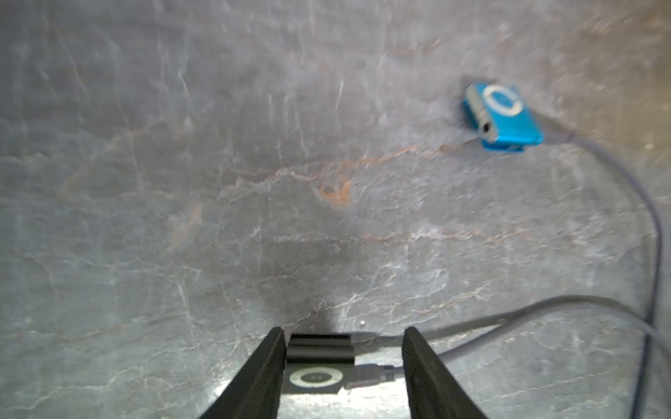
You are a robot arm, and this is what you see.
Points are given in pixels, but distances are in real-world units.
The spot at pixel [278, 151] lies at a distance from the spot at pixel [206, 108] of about 1.5 in.
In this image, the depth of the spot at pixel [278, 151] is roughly 4.8 in.
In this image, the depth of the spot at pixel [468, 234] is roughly 5.7 in.
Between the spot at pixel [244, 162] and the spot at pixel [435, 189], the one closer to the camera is the spot at pixel [244, 162].
